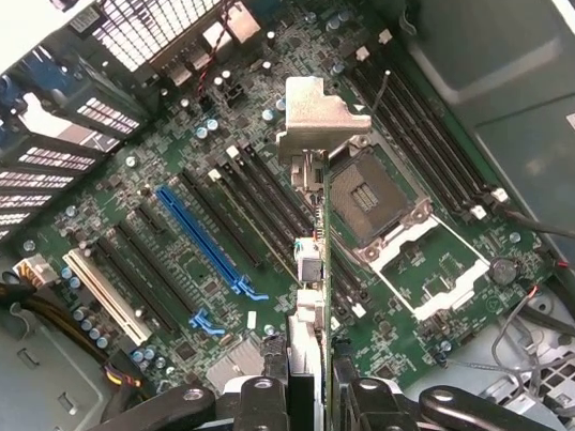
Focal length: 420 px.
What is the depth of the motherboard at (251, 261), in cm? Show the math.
Physical size ~ 30.5 cm
Edges: (133, 359), (442, 103)
Size in the image = sqrt((442 - 133)**2 + (359 - 103)**2) = 401 px
Depth = focal length * physical size / size in the image = 420 * 30.5 / 401 = 31.9 cm
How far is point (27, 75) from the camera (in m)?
0.190
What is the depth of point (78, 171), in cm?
29.6
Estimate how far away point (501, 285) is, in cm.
32.8
